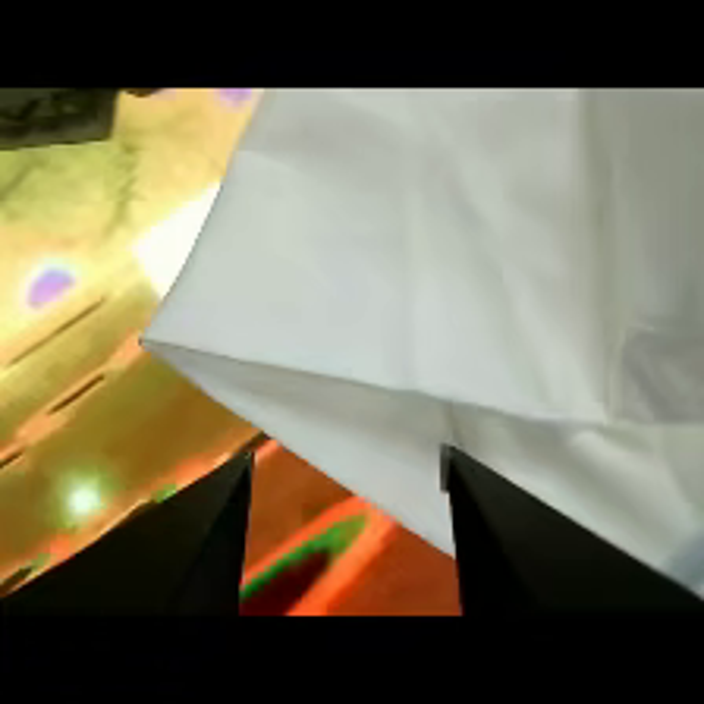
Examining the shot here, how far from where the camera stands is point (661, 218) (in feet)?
1.383

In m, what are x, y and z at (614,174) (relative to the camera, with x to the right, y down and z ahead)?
(0.162, -0.107, 0.426)

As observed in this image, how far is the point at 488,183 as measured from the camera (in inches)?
16.53

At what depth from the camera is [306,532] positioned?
38.2 centimetres

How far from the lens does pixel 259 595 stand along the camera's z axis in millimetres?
370

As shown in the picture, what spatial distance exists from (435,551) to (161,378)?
0.550ft

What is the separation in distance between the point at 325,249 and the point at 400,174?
0.062 meters

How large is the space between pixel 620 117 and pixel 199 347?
27.6 centimetres

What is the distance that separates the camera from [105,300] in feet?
1.329

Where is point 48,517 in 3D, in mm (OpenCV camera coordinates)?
(-138, 76, 374)

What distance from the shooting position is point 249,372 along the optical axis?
0.394 metres

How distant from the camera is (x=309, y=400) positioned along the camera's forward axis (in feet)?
1.292

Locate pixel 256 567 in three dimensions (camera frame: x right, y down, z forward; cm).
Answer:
(-3.6, 10.1, 37.4)

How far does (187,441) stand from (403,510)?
0.117m

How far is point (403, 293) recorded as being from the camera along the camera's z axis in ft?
1.315

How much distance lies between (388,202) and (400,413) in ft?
0.385

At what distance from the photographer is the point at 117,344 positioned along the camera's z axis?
1.311 ft

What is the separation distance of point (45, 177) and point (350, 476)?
0.772ft
